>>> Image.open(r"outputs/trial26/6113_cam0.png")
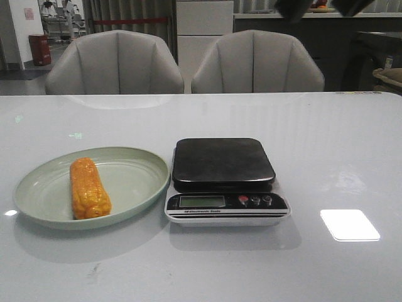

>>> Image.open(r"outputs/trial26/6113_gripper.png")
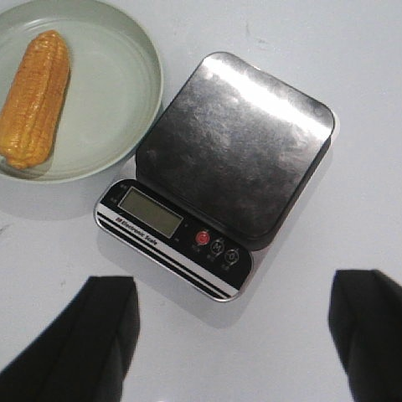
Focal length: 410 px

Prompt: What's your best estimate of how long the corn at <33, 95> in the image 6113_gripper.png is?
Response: 0.133 meters

